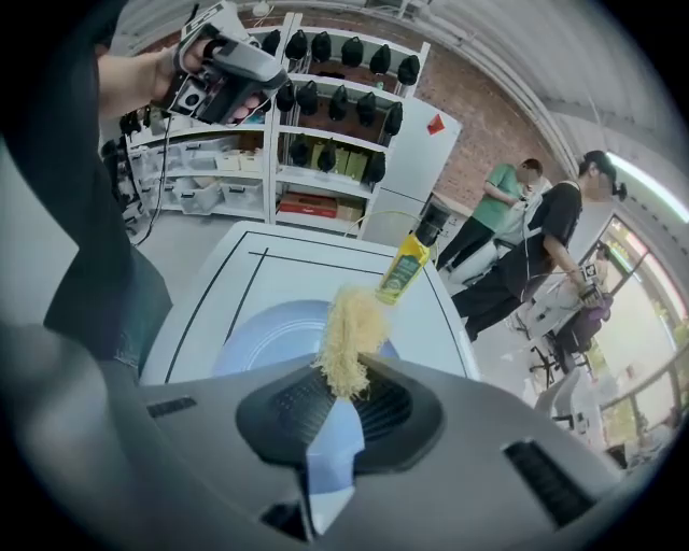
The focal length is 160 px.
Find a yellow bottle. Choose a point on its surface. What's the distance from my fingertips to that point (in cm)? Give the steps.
Where the fingertips would meet: pixel (333, 348), depth ≈ 10.7 cm
Yellow bottle: pixel (415, 250), depth ≈ 23.5 cm
Forward = object depth - fingertip depth = 23.5 - 10.7 = 12.8 cm
Right of the fingertips ≈ 11.6 cm
Down from the fingertips ≈ -8.6 cm
Distance = √(forward² + right² + down²) = √(12.8² + 11.6² + (-8.6)²) = 19.3 cm
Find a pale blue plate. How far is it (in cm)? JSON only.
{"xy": [285, 331], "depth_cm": 23.1}
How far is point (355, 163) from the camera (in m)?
1.44
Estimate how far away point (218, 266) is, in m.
0.29
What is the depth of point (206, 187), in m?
1.29
